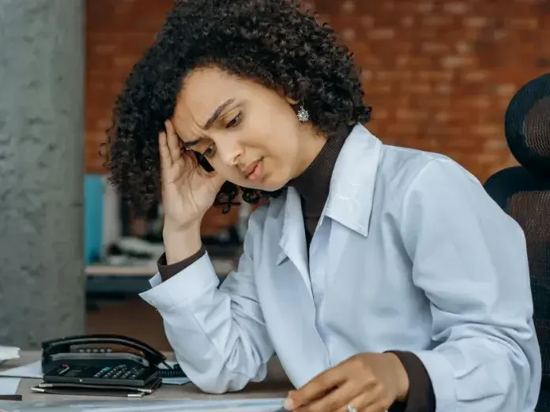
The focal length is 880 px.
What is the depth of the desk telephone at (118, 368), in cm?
140.1
